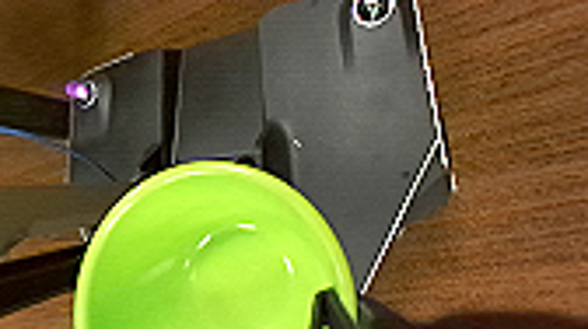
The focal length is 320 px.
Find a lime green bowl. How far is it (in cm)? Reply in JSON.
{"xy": [211, 257], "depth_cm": 16.6}
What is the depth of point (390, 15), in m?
0.421
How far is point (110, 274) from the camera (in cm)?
13.9
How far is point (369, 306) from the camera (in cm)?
11.5
